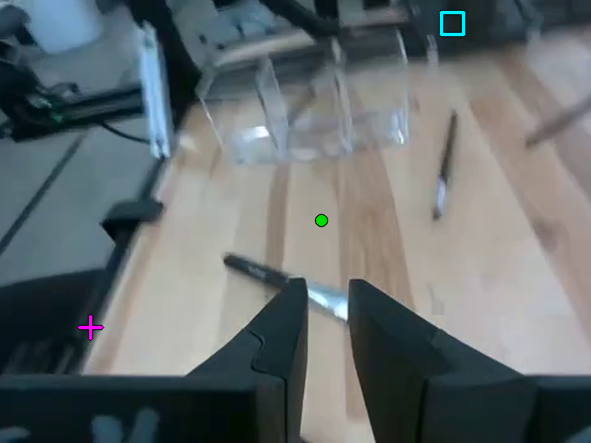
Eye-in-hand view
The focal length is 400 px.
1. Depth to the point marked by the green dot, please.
Approximately 32.5 cm.
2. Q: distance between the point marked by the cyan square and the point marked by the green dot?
Approximately 30.0 cm.
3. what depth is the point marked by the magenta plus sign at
Approximately 30.1 cm.
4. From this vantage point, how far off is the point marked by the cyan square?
Approximately 45.2 cm.
